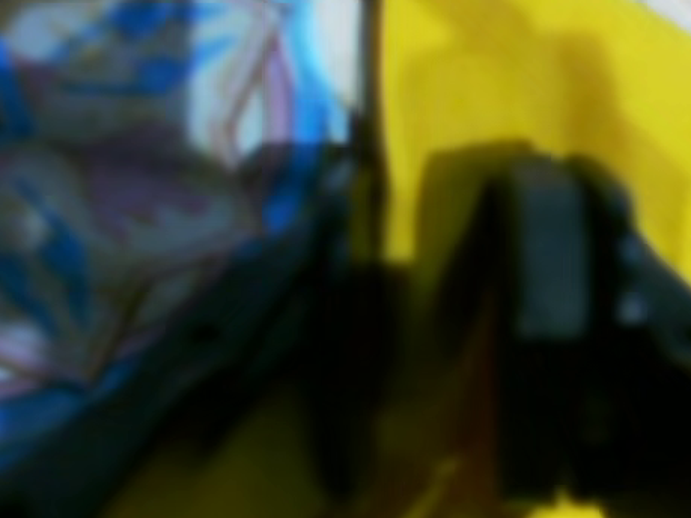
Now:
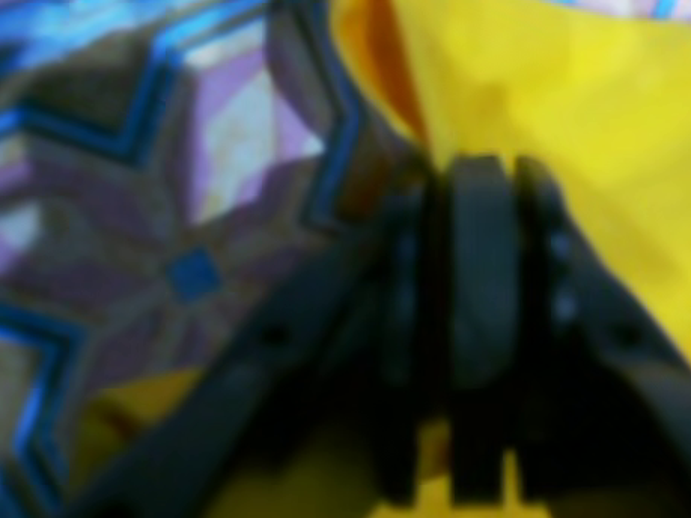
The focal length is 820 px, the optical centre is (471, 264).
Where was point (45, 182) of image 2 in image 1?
out of view
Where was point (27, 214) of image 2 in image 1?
out of view
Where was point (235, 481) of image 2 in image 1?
on the gripper
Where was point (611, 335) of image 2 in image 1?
on the gripper
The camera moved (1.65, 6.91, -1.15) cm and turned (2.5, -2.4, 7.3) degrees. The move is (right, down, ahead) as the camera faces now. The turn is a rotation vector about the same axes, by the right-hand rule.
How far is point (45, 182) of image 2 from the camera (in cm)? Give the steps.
Same point in image 1: out of view, so can't triangulate
Estimated depth ≈ 12.6 cm
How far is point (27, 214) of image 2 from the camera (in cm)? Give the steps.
Same point in image 1: out of view, so can't triangulate
Estimated depth ≈ 12.7 cm
